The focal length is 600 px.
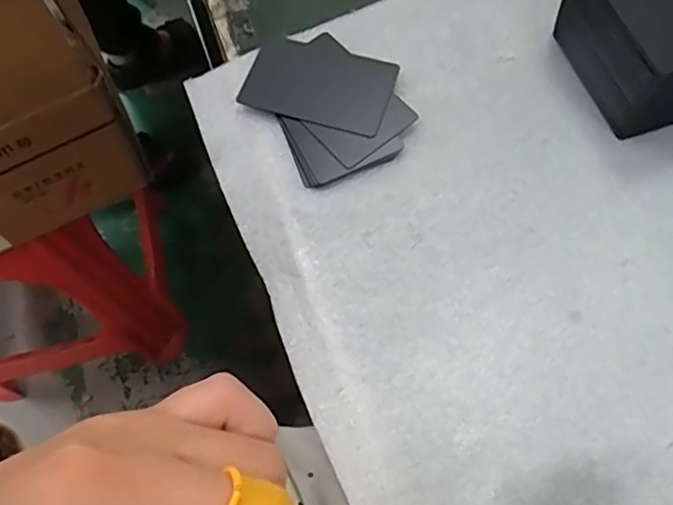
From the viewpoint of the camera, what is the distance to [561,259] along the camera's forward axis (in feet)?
1.022

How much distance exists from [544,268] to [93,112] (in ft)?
1.509

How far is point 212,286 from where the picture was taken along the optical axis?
1036mm

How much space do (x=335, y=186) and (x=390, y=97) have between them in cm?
6.4

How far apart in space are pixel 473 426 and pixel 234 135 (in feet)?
0.681

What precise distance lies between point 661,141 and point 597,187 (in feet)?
0.157

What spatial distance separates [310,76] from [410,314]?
0.158 meters

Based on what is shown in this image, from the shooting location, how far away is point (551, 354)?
0.951 ft

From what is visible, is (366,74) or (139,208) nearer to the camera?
(366,74)

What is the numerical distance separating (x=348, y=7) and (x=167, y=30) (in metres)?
0.981

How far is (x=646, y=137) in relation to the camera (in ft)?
1.103

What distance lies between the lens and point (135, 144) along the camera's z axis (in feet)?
2.136

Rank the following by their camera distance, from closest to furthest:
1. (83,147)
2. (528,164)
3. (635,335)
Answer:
(635,335)
(528,164)
(83,147)

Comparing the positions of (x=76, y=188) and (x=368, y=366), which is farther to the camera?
(x=76, y=188)

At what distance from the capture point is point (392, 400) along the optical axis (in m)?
0.285

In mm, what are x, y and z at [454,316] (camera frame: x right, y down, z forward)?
(59, 32, 300)

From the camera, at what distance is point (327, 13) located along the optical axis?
375mm

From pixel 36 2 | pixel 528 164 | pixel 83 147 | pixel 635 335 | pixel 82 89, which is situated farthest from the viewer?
pixel 83 147

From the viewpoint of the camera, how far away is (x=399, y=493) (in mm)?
264

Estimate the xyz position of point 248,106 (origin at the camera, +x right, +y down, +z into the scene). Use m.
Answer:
(-0.051, -0.085, 0.351)

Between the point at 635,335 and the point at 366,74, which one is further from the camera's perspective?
the point at 366,74

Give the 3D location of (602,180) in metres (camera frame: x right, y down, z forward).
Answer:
(0.145, -0.039, 0.328)

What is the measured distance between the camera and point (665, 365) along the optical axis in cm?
28.6
